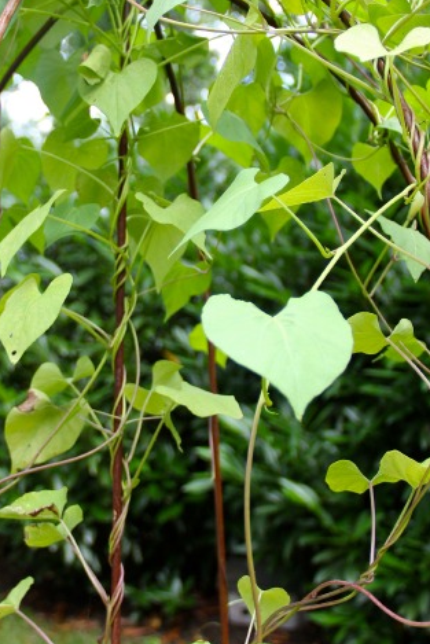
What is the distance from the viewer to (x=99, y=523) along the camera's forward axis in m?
3.15

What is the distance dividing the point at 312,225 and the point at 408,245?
181cm

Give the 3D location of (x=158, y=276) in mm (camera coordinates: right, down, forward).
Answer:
(-49, -40, 946)

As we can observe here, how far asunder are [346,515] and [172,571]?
0.74m

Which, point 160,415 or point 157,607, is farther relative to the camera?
point 157,607

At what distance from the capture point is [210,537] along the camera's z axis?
3053 millimetres

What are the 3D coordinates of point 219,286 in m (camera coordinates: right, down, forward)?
(0.01, -0.10, 2.86)

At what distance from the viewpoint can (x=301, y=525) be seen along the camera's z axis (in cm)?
265

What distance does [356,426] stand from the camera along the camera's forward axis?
8.36 feet

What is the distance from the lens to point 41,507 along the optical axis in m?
0.87

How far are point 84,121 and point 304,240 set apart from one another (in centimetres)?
168

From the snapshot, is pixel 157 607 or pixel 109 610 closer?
pixel 109 610

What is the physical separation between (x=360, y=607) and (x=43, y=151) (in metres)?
1.94

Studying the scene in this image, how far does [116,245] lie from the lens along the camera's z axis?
3.01ft

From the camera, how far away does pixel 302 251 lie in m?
2.62

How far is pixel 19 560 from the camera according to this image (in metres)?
3.47

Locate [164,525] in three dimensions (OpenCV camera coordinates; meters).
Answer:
(-0.15, 0.58, 3.16)

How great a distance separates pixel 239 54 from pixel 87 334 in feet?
7.83

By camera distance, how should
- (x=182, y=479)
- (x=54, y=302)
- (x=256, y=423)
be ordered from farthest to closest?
(x=182, y=479)
(x=54, y=302)
(x=256, y=423)

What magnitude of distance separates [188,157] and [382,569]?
1.68 m

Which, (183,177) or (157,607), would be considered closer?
(183,177)

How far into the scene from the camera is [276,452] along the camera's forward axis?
2.70m

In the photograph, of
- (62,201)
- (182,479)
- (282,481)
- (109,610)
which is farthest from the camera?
(182,479)
